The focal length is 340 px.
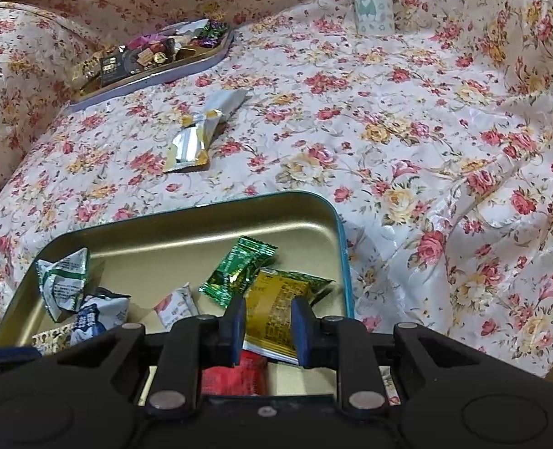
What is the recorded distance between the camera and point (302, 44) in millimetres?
482

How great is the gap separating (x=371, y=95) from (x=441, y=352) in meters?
0.336

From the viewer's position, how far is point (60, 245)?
0.311 meters

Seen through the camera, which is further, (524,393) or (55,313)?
(55,313)

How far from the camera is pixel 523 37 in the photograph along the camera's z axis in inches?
9.40

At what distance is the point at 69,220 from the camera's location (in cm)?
32.6

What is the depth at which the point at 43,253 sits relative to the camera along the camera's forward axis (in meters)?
0.303

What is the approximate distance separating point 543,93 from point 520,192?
0.113m

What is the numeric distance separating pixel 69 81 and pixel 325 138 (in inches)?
20.21

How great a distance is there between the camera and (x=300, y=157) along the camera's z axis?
303mm

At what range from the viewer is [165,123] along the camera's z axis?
41.3cm

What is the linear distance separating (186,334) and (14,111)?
0.624m

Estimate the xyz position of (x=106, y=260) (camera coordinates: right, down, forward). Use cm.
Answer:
(-16.5, 3.6, 30.1)

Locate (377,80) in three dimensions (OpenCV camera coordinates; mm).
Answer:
(124, -176, 378)

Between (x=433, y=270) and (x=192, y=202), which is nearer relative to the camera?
(x=433, y=270)

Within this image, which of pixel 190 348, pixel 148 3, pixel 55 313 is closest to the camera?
pixel 190 348

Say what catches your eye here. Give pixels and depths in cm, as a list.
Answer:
- mustard-yellow crinkly foil snack packet (277, 308): 19.7 cm
- flower-print bed cover (420, 113): 32.2 cm
- silver-and-gold foil packet (197, 135): 33.5 cm

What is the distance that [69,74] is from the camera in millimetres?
549
